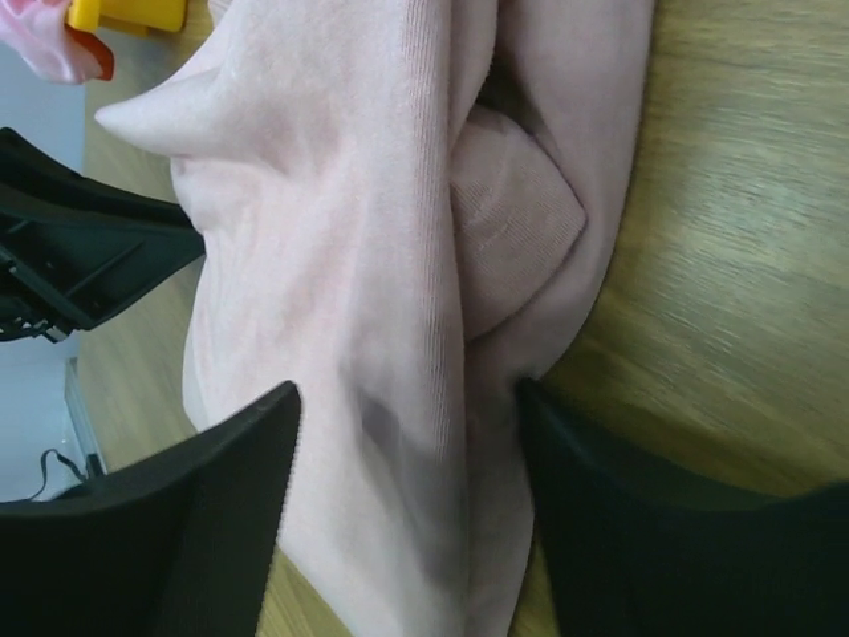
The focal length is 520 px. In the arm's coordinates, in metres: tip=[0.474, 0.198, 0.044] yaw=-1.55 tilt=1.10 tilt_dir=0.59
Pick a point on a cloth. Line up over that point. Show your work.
Cloth: at (407, 238)
Spot straight below the gripper: (406, 390)
Offset right in the picture ≈ 0.034 m
Offset up in the picture ≈ 0.037 m
Picture right, in the arm's axes = (cos(yaw), sin(yaw)) = (cos(-1.55), sin(-1.55)) = (0.021, -1.000)
Picture up, in the arm's axes = (-sin(yaw), cos(yaw)) = (1.000, 0.021)
Move = offset right × picture right + offset up × picture up = 0.034 × (0.021, -1.000) + 0.037 × (1.000, 0.021) = (0.038, -0.033) m
Goal = tip + move = (0.474, 0.198) + (0.038, -0.033) = (0.512, 0.165) m
Length of the move = √(0.038² + (-0.033)²) = 0.050 m
Lined up before moving (within 0.02 m)? 0.050 ≥ 0.02, so no
